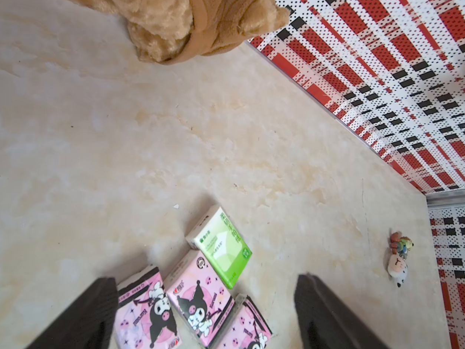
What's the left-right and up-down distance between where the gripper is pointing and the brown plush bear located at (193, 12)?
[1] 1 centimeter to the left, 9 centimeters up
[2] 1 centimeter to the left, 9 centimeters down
1

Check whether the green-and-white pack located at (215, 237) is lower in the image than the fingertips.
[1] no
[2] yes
1

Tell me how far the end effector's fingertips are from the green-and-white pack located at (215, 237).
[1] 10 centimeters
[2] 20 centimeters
2

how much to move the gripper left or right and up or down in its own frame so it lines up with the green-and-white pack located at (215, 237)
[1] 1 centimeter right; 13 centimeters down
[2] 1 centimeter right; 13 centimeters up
1

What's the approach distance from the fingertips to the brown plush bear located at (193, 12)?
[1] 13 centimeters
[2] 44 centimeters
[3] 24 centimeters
3

